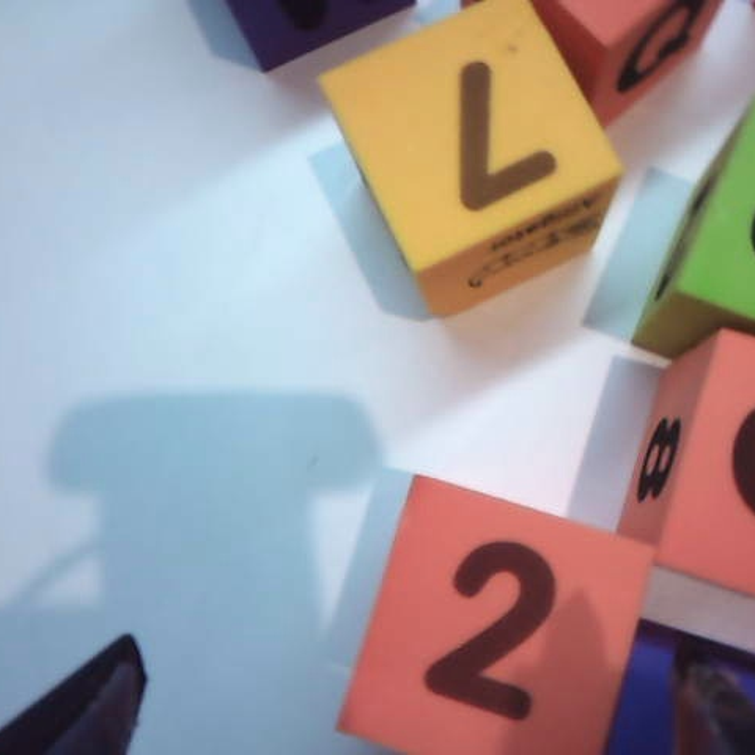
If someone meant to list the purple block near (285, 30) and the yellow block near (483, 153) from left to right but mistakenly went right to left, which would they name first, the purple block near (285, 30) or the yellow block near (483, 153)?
The yellow block

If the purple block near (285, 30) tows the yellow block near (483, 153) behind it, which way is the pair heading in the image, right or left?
Left

